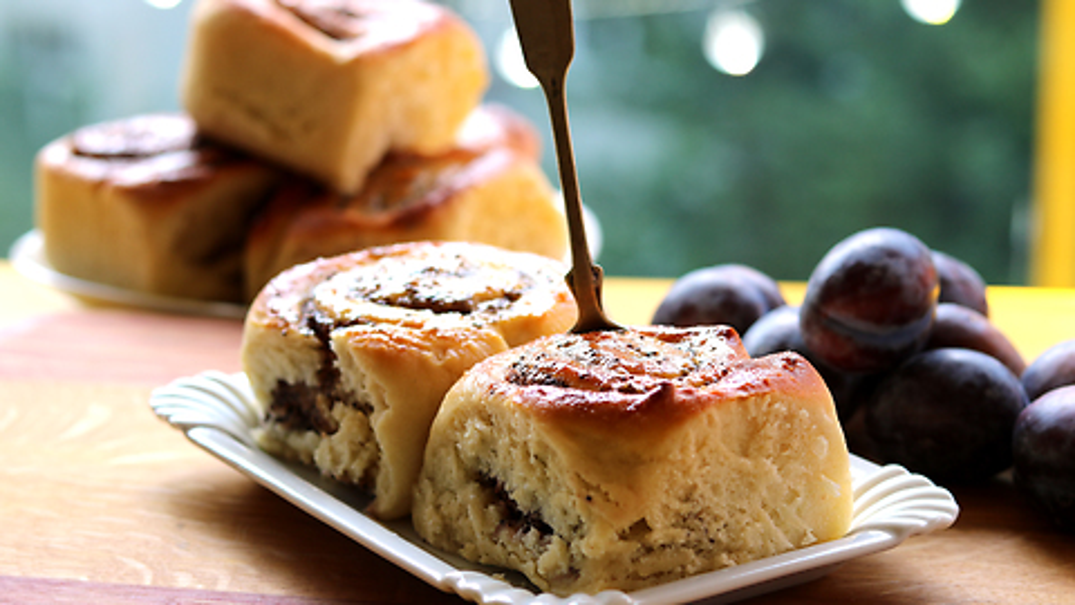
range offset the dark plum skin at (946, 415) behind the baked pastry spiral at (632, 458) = 0.074 m
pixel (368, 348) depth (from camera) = 0.388 m
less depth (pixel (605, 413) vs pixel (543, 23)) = Pixel (605, 413)
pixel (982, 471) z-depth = 0.416 m
